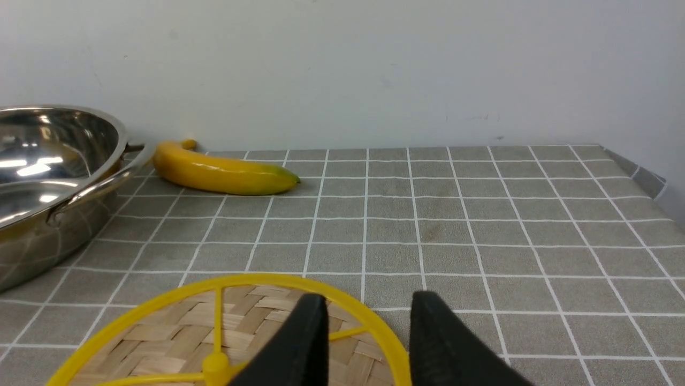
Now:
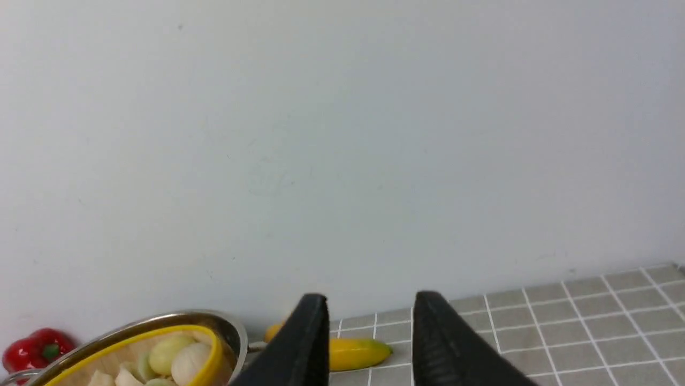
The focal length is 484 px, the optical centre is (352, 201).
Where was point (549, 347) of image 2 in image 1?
[464, 198]
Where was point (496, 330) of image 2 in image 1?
[413, 178]
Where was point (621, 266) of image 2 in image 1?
[550, 139]
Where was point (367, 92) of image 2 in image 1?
out of view
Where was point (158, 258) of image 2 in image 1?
[28, 36]
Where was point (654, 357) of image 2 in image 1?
[568, 217]
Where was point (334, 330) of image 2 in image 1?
[237, 159]
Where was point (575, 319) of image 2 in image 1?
[495, 178]
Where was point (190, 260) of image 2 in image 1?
[70, 45]
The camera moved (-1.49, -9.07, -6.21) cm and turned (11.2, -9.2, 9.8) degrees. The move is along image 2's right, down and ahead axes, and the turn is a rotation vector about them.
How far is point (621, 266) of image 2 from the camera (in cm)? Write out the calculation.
Same point in image 1: (550, 139)
Lens distortion: small
With the camera's turn undone = (550, 139) rotated by (-11.2, 9.2, -9.8) degrees = (638, 191)
Parallax in y = 191 − 266 = -75 px
Pixels from centre = 191 − 201 = -10 px
Depth = (focal length × move down − pixels from centre × move ahead) ÷ parallax = (484 × (-9.07) − (-10) × (-6.21)) ÷ (-75) = (-4389.88 − 62.1) ÷ (-75) = -4451.98 ÷ (-75) = 59.4 cm
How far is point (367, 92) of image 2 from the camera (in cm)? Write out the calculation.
Same point in image 1: out of view, so can't triangulate
Depth ≈ 54.3 cm
